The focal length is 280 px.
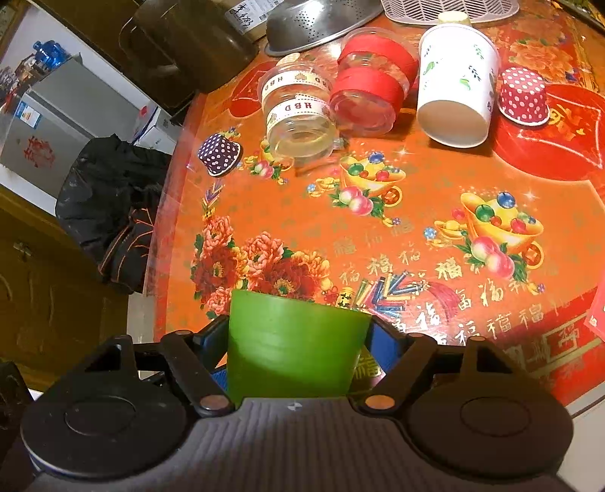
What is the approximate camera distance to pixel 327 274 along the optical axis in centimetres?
19.6

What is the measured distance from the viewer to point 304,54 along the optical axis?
1.201ft

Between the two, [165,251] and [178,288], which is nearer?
[178,288]

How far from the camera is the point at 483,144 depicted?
168 mm

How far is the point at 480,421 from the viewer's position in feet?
0.139

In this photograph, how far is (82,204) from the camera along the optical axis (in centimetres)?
88.3

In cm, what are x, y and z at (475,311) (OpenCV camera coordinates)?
(10.1, 3.4, 13.6)

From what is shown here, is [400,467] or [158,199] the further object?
[158,199]

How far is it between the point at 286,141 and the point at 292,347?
0.180m

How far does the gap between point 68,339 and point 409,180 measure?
1684 millimetres

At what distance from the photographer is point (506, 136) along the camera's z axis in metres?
0.159

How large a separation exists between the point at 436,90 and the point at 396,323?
149mm

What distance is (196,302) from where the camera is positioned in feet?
0.839

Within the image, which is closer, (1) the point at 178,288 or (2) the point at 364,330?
(2) the point at 364,330

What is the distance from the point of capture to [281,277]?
0.707ft

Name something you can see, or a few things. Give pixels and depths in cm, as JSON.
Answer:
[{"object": "cup", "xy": [295, 352], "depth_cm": 9.9}]

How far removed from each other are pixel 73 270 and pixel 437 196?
5.812 feet

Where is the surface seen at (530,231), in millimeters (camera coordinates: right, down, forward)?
(144, -13, 131)
